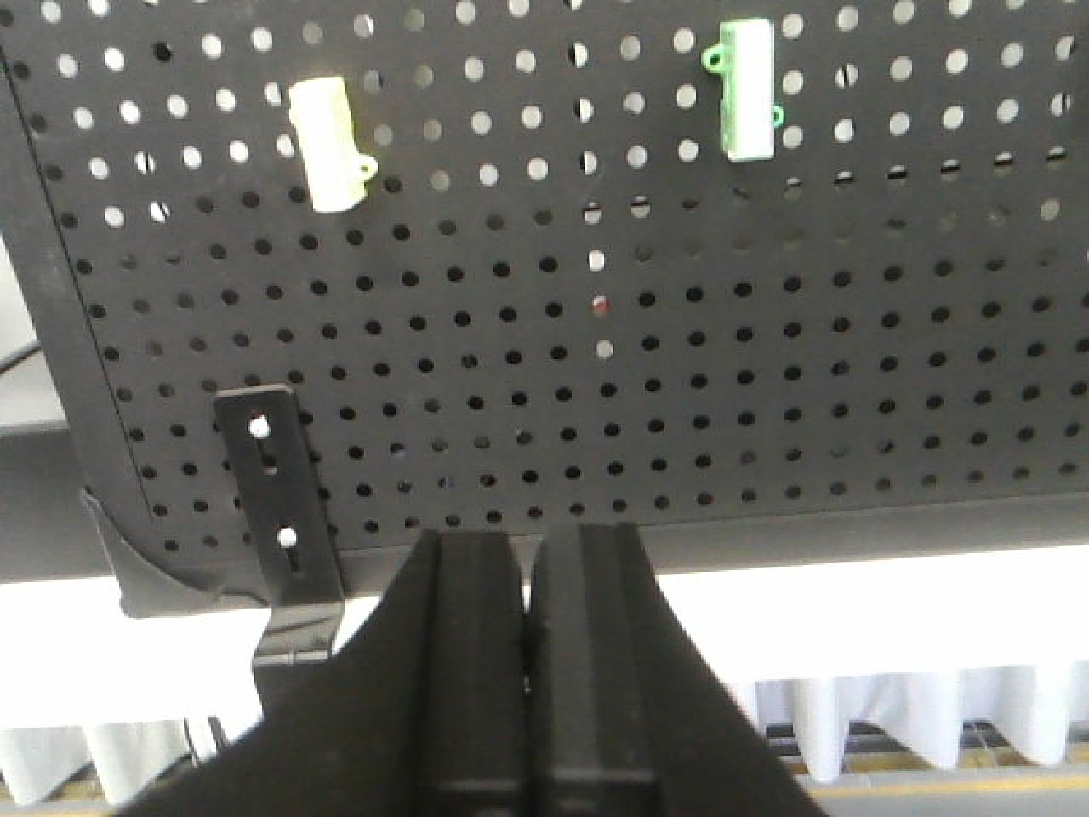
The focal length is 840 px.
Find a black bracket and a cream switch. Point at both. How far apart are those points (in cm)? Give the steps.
Black bracket: at (274, 494), depth ≈ 31.9 cm
Cream switch: at (327, 143), depth ≈ 25.7 cm
Offset across the image ≈ 12.1 cm
Depth offset = 31.9 - 25.7 = 6.2 cm
Total distance = √(offset across the image² + depth offset²) = √(12.1² + 6.2²) = 13.6 cm
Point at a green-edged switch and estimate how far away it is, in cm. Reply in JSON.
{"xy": [747, 89], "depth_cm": 24.5}
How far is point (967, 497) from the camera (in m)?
0.310
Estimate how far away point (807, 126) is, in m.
0.266
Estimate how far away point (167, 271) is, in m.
0.292
